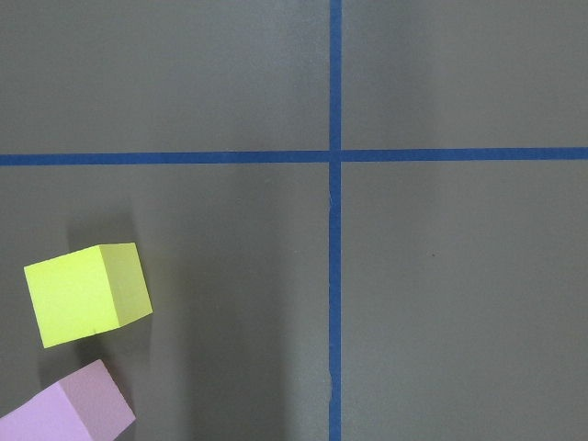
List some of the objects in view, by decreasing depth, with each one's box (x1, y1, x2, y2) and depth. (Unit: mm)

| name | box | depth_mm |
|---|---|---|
| pink cube | [0, 360, 135, 441] | 319 |
| yellow cube | [24, 243, 153, 347] | 309 |

